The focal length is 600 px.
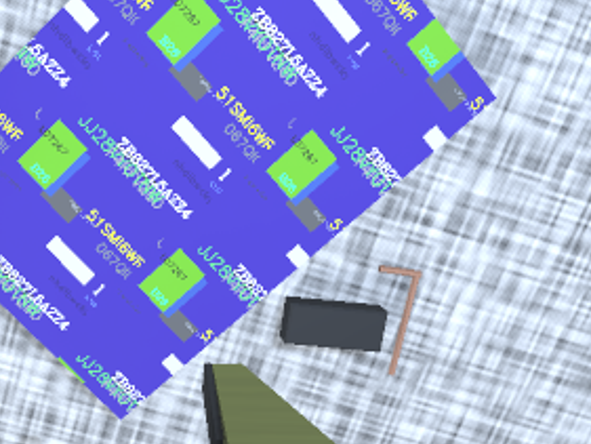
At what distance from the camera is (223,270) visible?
0.288m

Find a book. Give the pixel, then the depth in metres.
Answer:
(194, 120), 0.273 metres

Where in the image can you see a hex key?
(406, 310)

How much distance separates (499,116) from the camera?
32.1 cm

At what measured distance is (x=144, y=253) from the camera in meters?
0.277

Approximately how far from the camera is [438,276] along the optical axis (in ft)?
1.077

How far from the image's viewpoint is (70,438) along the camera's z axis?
29.8cm

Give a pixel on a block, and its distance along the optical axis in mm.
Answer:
[333, 325], 304 mm
